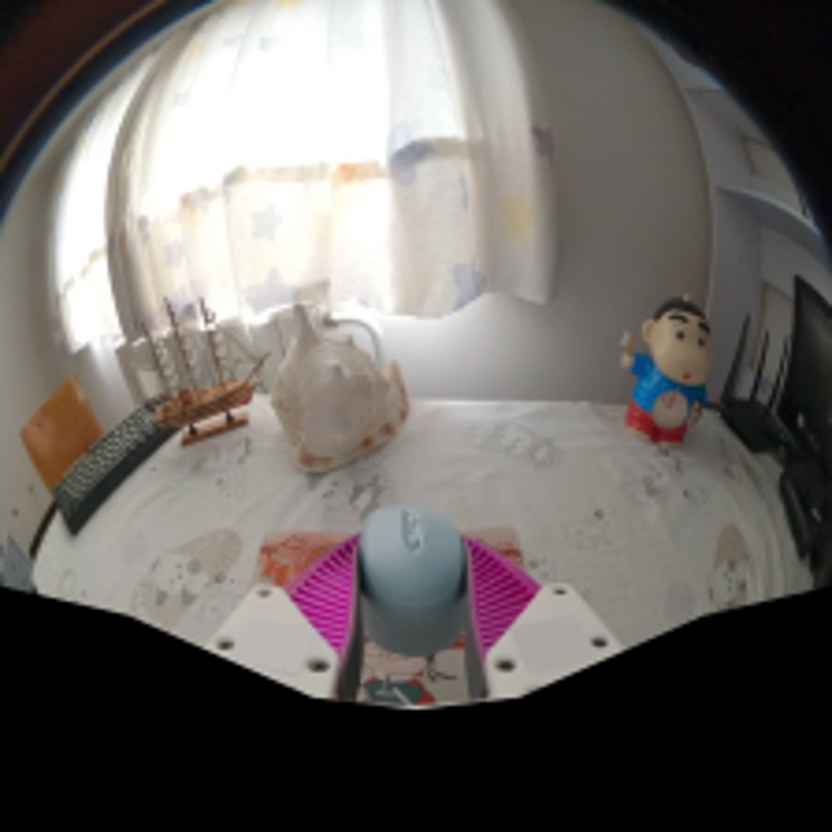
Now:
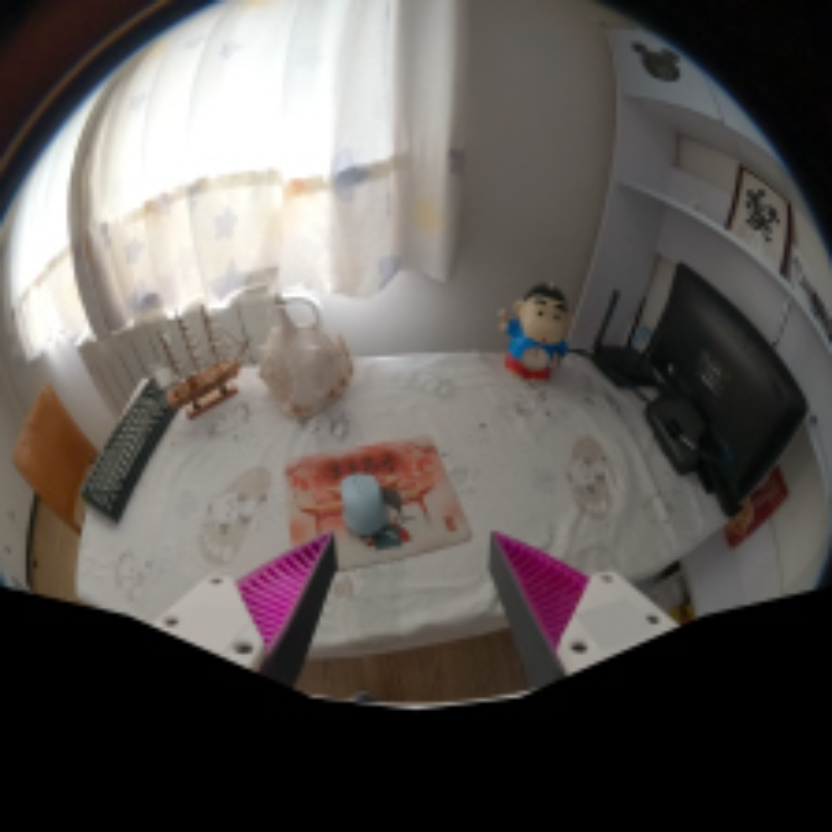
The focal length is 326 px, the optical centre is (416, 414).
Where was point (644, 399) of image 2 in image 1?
[782, 464]
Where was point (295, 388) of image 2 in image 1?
[306, 424]
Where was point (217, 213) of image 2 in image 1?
[256, 209]
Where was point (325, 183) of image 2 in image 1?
[381, 170]
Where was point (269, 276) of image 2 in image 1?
[320, 292]
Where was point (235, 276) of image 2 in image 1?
[279, 288]
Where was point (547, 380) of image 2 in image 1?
[681, 444]
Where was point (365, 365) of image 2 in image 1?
[428, 410]
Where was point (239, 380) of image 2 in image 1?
[252, 408]
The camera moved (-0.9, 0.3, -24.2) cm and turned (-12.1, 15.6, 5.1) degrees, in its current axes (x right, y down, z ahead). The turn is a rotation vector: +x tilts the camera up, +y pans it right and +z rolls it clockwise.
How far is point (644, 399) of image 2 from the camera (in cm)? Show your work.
Same point in image 1: (782, 464)
Lens distortion: too large to triangulate
Depth by eye ~ 70.0 cm
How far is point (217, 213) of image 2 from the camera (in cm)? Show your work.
Same point in image 1: (256, 209)
Lens distortion: too large to triangulate
Depth by eye ~ 53.9 cm
